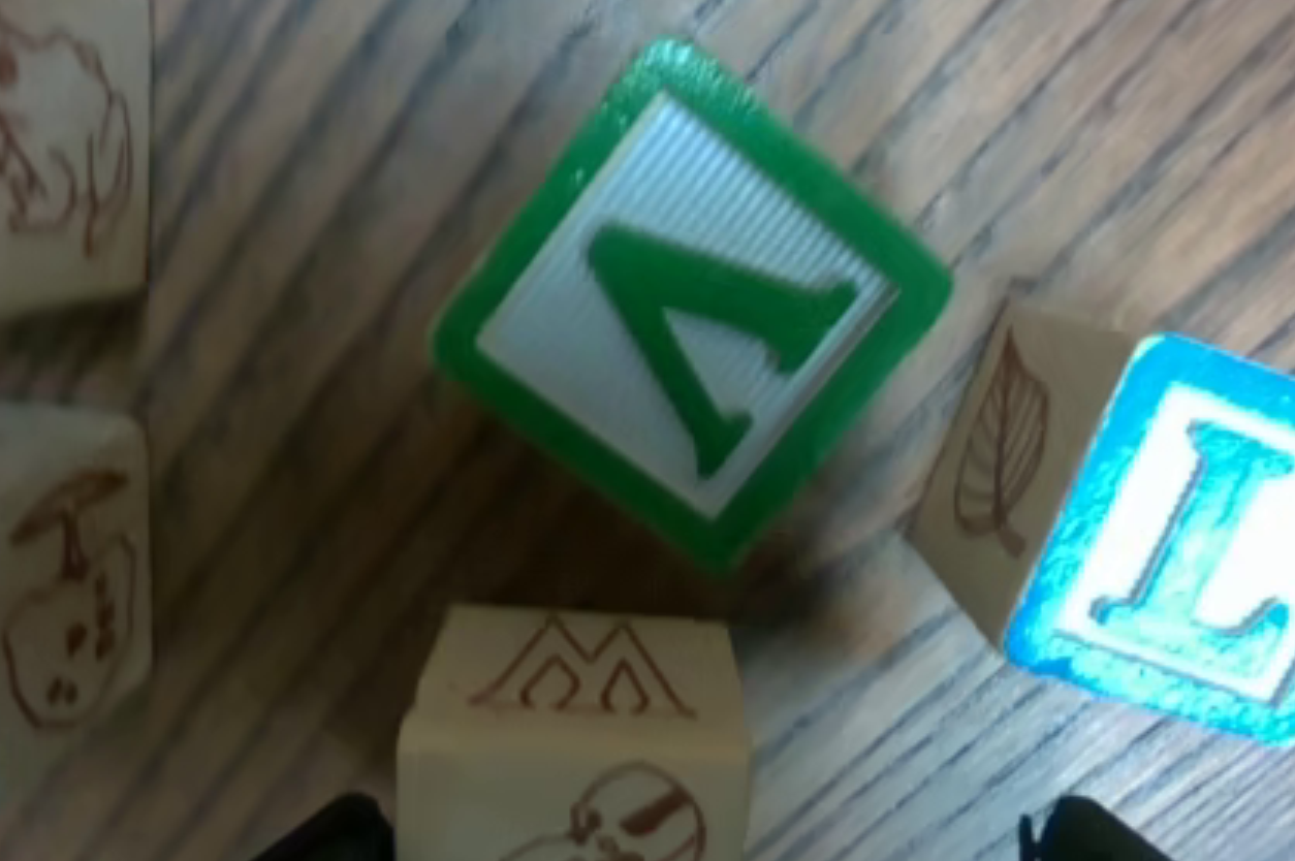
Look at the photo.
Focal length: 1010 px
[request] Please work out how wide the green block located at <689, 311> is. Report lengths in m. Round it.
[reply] 0.03 meters
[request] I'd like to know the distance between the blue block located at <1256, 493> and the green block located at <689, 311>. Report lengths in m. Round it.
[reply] 0.05 meters
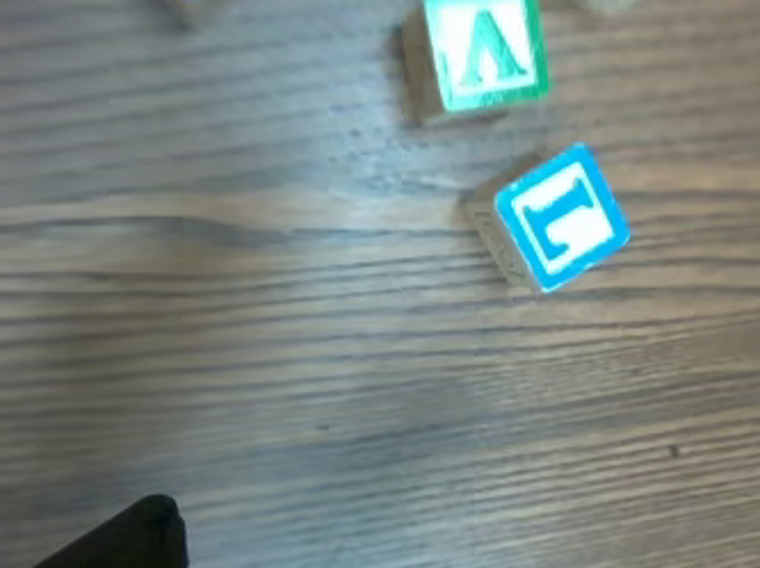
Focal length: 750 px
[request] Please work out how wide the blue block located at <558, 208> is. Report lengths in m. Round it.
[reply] 0.03 meters
